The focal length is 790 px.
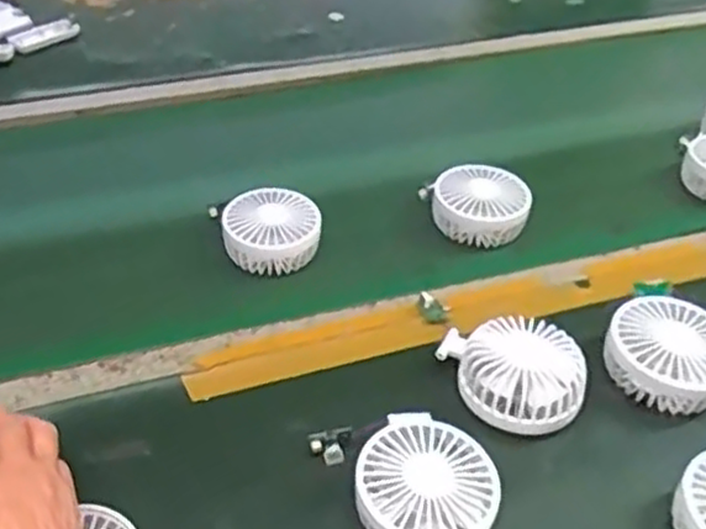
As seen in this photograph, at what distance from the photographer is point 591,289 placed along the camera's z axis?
713 millimetres

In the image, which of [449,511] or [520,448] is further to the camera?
[520,448]

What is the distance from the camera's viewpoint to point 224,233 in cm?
71.6

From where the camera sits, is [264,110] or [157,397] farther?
[264,110]

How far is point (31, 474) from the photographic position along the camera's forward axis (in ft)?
1.50

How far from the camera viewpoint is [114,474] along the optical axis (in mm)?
544

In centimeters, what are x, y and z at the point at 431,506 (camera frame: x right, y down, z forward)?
(4.8, 15.1, 50.9)

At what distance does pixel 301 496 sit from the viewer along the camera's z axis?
552mm

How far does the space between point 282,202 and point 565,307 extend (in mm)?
265

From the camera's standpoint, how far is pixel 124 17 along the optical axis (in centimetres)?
112.7

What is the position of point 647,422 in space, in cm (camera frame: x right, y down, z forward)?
(21.6, 11.6, 61.8)

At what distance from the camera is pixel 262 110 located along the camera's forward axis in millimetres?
964

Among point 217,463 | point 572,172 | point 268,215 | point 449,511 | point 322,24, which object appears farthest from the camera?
point 322,24

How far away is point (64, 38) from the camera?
1057 millimetres

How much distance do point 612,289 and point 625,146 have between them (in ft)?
0.85

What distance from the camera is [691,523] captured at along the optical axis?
518mm

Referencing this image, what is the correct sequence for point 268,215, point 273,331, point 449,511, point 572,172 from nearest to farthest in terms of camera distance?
point 449,511
point 273,331
point 268,215
point 572,172

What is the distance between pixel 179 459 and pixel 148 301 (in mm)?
250

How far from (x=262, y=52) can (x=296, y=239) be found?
47.8 centimetres

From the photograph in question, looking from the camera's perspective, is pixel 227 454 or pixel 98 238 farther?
pixel 98 238

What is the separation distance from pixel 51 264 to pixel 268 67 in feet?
1.41

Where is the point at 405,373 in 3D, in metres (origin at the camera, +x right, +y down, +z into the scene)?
(0.039, 0.084, 0.624)

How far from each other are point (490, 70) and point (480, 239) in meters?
0.36
